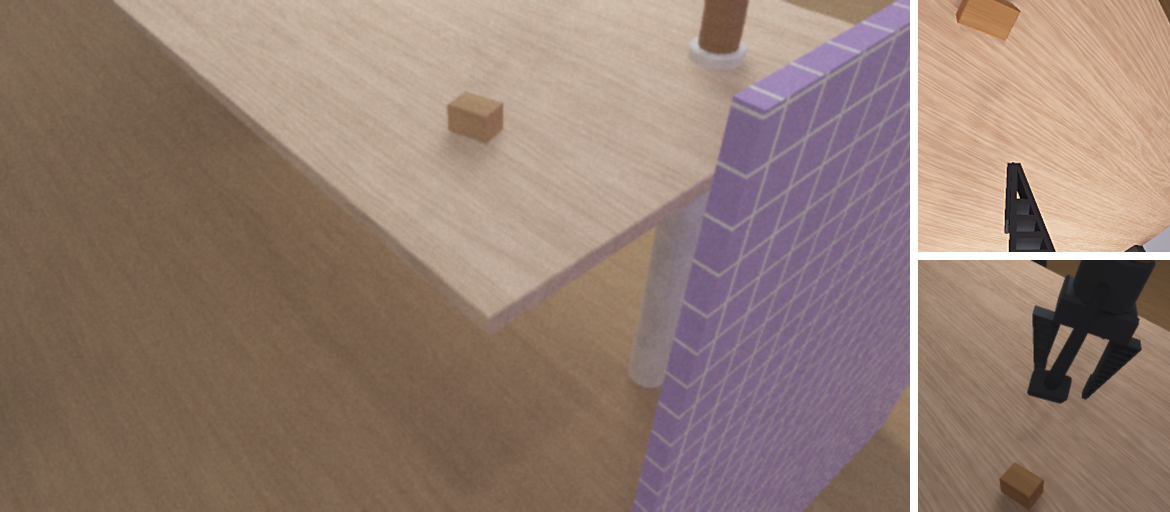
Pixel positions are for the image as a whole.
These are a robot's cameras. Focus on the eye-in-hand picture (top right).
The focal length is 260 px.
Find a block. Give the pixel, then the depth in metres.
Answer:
(987, 13), 0.286 metres

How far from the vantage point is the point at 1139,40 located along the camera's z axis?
447 millimetres

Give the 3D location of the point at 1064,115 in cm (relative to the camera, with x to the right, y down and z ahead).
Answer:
(4.0, -2.0, 50.0)

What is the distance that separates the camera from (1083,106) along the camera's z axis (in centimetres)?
50.2

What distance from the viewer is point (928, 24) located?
12.07 inches

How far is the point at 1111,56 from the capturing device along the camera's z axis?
1.466 feet

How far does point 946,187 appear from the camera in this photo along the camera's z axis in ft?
1.71

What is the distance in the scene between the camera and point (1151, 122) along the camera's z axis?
2.035 ft

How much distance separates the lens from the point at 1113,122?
22.28 inches

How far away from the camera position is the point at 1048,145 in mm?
539
